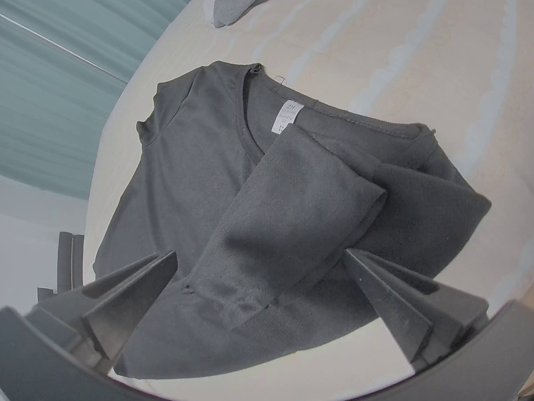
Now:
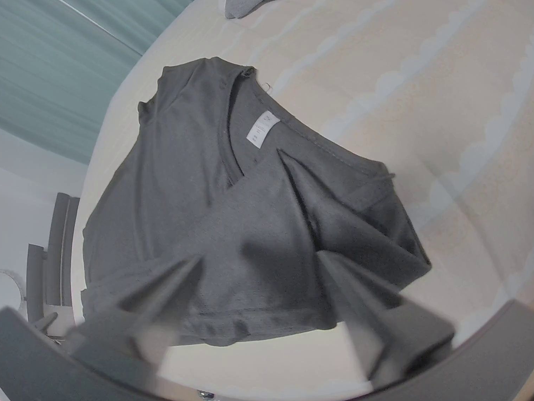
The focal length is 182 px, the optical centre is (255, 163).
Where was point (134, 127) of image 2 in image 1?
[135, 148]
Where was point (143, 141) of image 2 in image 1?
[149, 159]
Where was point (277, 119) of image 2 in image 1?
[301, 105]
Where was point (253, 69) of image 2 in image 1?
[260, 66]
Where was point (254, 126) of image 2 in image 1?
[278, 117]
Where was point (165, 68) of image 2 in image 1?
[159, 85]
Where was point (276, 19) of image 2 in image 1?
[271, 18]
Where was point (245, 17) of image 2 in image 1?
[235, 23]
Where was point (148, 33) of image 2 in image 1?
[132, 59]
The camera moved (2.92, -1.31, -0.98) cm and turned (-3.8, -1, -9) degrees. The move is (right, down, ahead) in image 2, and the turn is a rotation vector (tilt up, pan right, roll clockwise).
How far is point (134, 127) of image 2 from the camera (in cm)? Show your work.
Same point in image 1: (135, 148)
Lens distortion: too large to triangulate
Estimated depth ≈ 39.0 cm
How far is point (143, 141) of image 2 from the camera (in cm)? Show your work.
Same point in image 1: (149, 159)
Lens distortion: too large to triangulate
Estimated depth ≈ 28.8 cm
